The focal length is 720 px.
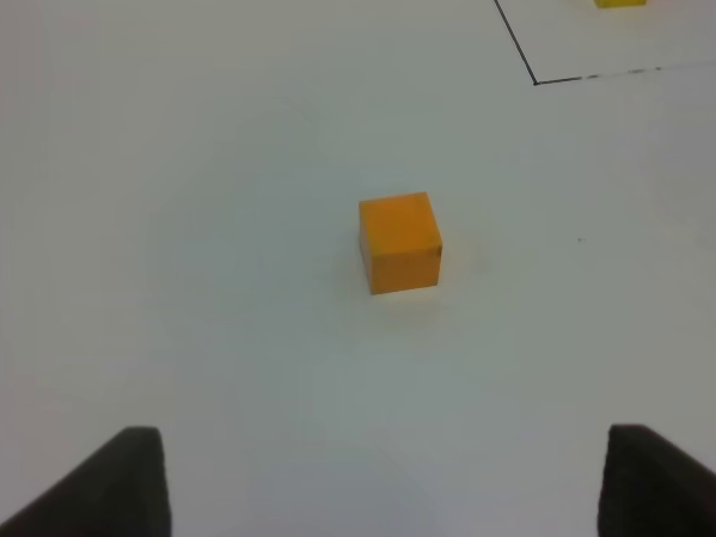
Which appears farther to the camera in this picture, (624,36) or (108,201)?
(624,36)

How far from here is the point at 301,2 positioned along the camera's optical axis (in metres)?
0.609

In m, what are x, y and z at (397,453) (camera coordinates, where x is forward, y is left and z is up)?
(0.368, -0.020, -0.094)

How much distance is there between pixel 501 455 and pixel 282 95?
0.310m

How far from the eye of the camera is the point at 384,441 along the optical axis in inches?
14.64

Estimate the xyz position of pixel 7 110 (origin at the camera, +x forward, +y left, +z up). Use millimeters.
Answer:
(532, 251, 113)

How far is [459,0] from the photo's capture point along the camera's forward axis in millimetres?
608

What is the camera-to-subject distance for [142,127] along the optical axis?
520 millimetres

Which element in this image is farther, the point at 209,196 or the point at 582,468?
the point at 209,196

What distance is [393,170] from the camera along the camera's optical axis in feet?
1.612

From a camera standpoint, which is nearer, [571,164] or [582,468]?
[582,468]

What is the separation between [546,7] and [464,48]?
90mm

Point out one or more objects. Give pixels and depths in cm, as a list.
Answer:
- orange cube (401,242): 40.3 cm

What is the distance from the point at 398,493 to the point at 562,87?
333mm

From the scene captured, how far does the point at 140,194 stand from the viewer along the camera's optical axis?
1.578 ft

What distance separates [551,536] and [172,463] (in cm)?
18.8

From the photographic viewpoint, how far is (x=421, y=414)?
381 mm

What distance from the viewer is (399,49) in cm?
57.0
